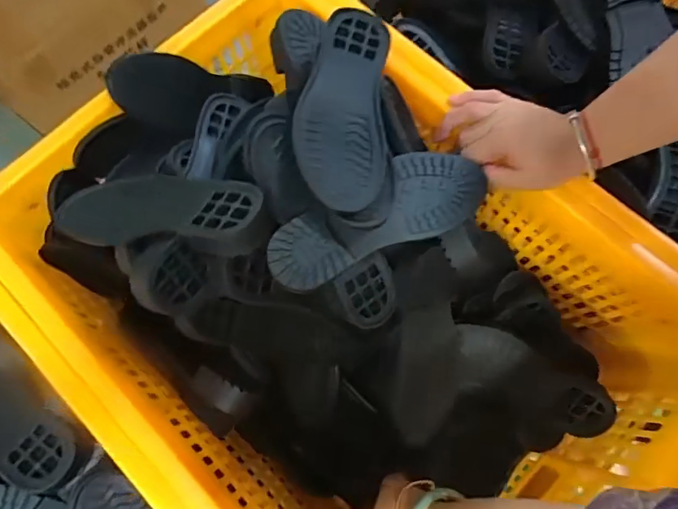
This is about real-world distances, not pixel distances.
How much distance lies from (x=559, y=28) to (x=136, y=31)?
0.925 meters

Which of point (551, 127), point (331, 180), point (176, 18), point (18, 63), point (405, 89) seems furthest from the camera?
point (176, 18)

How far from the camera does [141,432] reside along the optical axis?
381 millimetres

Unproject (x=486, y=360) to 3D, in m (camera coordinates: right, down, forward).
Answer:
(0.156, 0.112, 0.491)

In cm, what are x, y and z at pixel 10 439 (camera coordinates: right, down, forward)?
(-30.0, 16.9, 42.4)

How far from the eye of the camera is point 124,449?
0.372 m

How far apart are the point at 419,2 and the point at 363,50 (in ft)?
0.949

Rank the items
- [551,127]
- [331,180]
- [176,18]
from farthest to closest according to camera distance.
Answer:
[176,18]
[551,127]
[331,180]

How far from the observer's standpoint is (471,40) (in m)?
0.629

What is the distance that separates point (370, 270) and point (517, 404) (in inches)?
9.07

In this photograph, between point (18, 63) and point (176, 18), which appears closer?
point (18, 63)

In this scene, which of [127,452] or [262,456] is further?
[262,456]

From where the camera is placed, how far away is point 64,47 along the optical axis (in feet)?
3.288

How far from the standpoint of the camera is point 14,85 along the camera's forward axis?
99.6 centimetres

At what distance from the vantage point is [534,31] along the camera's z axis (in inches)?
24.17

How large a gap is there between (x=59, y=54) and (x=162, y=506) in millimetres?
1018

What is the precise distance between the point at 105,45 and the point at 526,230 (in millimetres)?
1018

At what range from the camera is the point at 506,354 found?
1.581 ft

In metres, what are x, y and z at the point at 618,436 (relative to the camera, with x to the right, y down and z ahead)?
(0.270, 0.176, 0.448)

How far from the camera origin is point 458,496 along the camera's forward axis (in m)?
0.429

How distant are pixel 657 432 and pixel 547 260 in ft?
0.617

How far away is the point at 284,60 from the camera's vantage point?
463mm

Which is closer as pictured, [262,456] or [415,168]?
[415,168]
